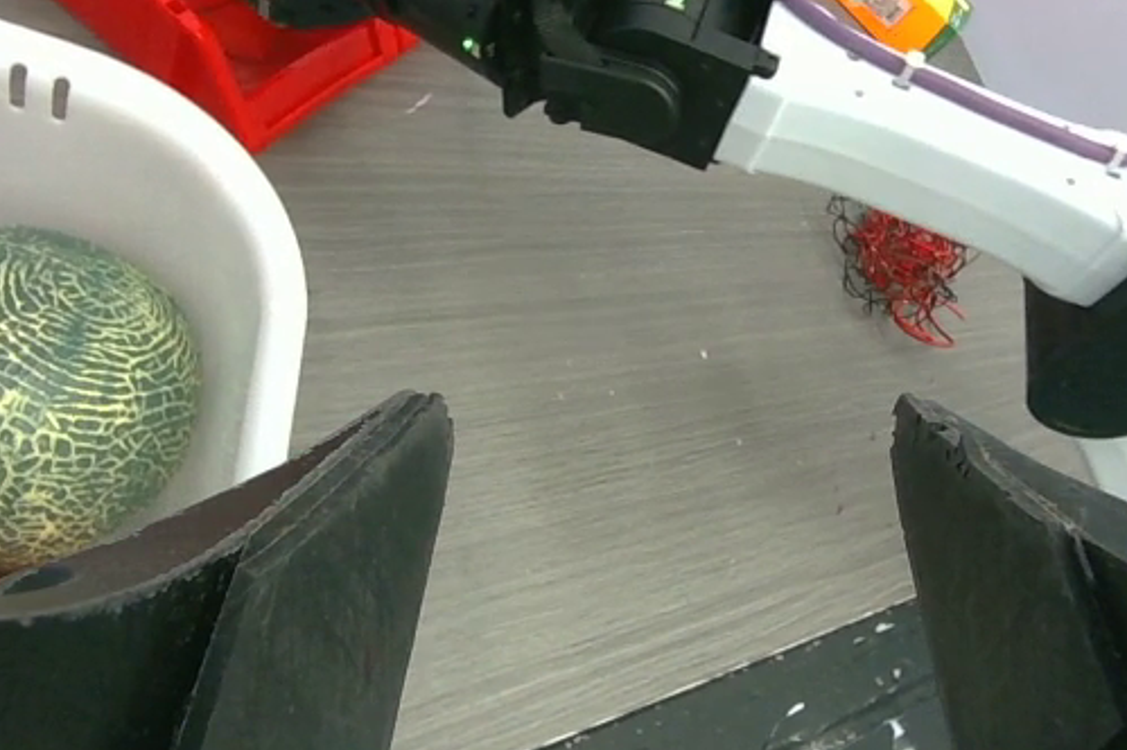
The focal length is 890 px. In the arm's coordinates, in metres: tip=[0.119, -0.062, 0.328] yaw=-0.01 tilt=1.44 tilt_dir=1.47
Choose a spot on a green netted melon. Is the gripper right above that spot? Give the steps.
Green netted melon: pixel (82, 355)
Going straight down, the gripper lands at: (277, 675)
Gap right in the image ≈ -0.099 m
Gap up in the image ≈ 0.073 m
Image right, in the arm's axes = (cos(yaw), sin(yaw)) = (cos(-0.01), sin(-0.01)) = (1.000, -0.010)
Image up, in the arm's axes = (-sin(yaw), cos(yaw)) = (0.010, 1.000)
Move = gap right × image right + gap up × image up = -0.099 × (1.000, -0.010) + 0.073 × (0.010, 1.000) = (-0.098, 0.074) m
Goal = tip + move = (0.119, -0.062) + (-0.098, 0.074) = (0.021, 0.012) m
Length of the move = √((-0.098)² + 0.074²) = 0.123 m
Lined up (within 0.02 m)? 0.123 ≥ 0.02, so no
